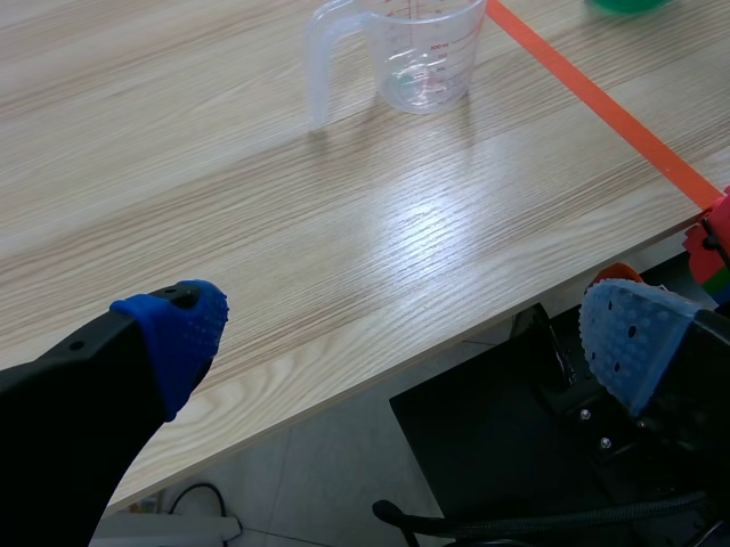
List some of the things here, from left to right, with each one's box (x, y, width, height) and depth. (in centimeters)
- clear plastic measuring cup: [307, 0, 180, 126]; 29.3 cm
- orange tape strip: [486, 0, 236, 210]; 29.8 cm

